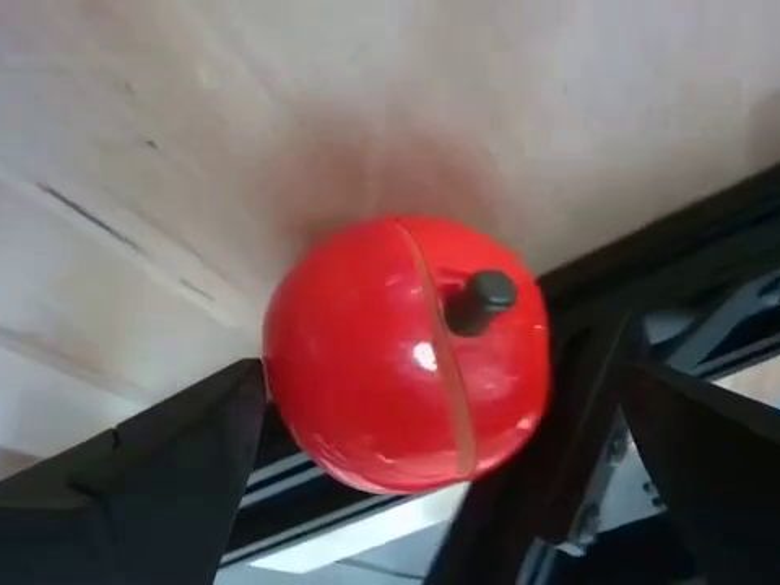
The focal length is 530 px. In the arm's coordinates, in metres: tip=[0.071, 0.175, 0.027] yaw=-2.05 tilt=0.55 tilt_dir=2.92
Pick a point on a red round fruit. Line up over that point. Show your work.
Red round fruit: pixel (405, 330)
Spot straight below the gripper: (460, 382)
Gap right in the picture ≈ -0.012 m
Gap up in the picture ≈ 0.023 m
Picture right, in the arm's axes = (cos(yaw), sin(yaw)) = (cos(-2.05), sin(-2.05)) = (-0.461, -0.887)
Picture up, in the arm's axes = (-sin(yaw), cos(yaw)) = (0.887, -0.461)
Move = gap right × picture right + gap up × picture up = -0.012 × (-0.461, -0.887) + 0.023 × (0.887, -0.461) = (0.026, 0.000) m
New position = tip + move = (0.071, 0.175) + (0.026, 0.000) = (0.097, 0.175) m
Length of the move = √(0.026² + 0.000²) = 0.026 m
Lined up before the move (within 0.02 m)? 0.026 ≥ 0.02, so no
